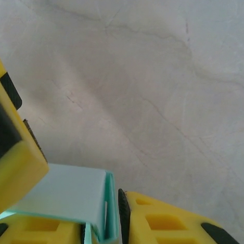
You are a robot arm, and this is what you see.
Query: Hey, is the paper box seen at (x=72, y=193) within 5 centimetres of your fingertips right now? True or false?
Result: True.
